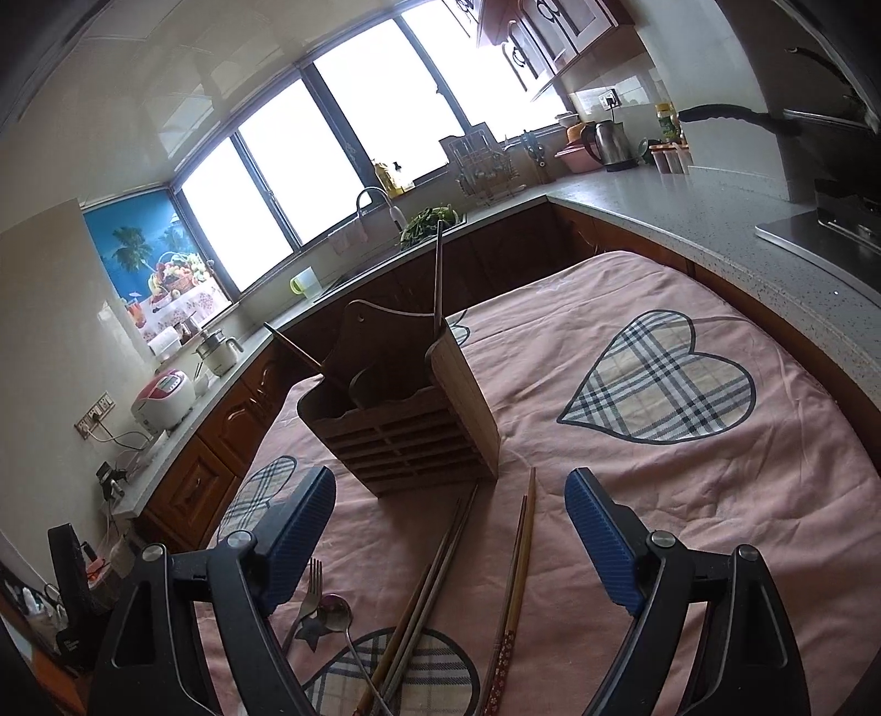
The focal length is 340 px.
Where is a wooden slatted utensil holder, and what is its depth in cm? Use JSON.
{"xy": [414, 421], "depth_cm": 27.1}
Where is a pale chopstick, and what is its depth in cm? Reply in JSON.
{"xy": [512, 570], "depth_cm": 21.7}
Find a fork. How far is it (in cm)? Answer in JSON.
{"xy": [313, 592], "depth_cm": 26.8}
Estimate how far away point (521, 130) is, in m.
1.552
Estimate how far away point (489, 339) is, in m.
0.514
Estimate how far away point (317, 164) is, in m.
1.724
